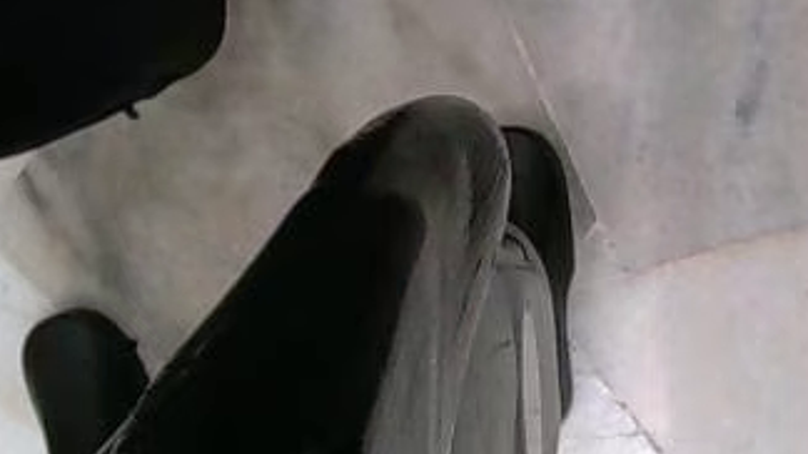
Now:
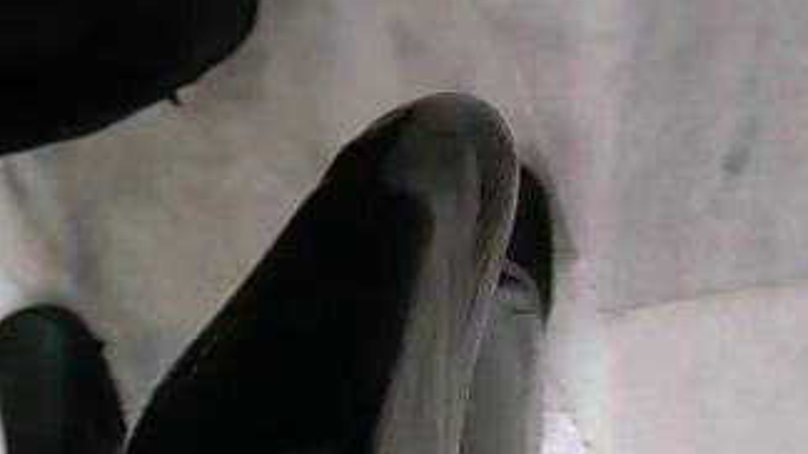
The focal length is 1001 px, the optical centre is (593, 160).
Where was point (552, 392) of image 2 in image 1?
[582, 357]
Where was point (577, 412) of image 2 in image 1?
[608, 374]
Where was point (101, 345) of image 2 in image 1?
[133, 344]
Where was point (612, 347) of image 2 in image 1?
[637, 306]
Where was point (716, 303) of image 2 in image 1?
[740, 252]
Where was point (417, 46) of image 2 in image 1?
[414, 19]
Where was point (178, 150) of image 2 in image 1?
[188, 146]
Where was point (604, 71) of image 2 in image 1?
[606, 27]
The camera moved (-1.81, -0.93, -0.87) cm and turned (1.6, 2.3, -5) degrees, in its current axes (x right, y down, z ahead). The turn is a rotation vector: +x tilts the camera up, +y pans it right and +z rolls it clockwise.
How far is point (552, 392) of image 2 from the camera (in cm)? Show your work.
Same point in image 1: (582, 357)
Lens distortion: small
Without the rotation = (582, 357) rotated by (-1.6, -2.3, 5) degrees = (523, 383)
Parallax in x = 523 - 552 = -29 px
Pixels from centre = 523 - 593 = -70 px
Depth = (focal length * move right - pixels from centre * move ahead) / parallax = (1001 * (-1.81) - (-70) * (-0.87)) / (-29) = (-1811.81 - 60.9) / (-29) = -1872.71 / (-29) = 64.6 cm
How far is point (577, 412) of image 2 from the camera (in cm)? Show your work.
Same point in image 1: (608, 374)
Lens distortion: small
Without the rotation = (608, 374) rotated by (-1.6, -2.3, 5) degrees = (548, 402)
Parallax in x = 548 - 577 = -29 px
Pixels from centre = 548 - 593 = -45 px
Depth = (focal length * move right - pixels from centre * move ahead) / parallax = (1001 * (-1.81) - (-45) * (-0.87)) / (-29) = (-1811.81 - 39.15) / (-29) = -1850.96 / (-29) = 63.8 cm
